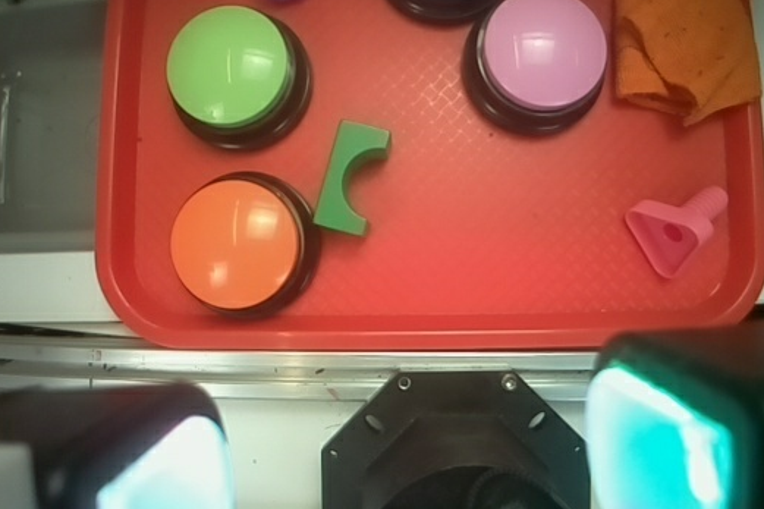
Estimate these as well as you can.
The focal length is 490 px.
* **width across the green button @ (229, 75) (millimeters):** 68
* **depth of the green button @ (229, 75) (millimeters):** 260
